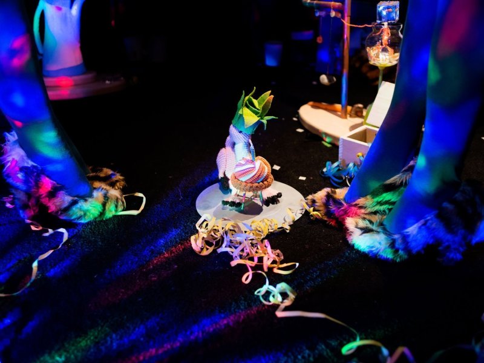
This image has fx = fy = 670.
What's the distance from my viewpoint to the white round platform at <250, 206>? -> 156 centimetres
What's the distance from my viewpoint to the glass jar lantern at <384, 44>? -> 178 centimetres
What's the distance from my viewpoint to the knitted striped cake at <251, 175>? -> 146 centimetres
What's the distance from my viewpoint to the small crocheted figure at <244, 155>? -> 150 centimetres
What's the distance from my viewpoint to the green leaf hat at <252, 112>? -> 147 centimetres
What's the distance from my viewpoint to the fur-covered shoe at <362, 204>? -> 147 centimetres
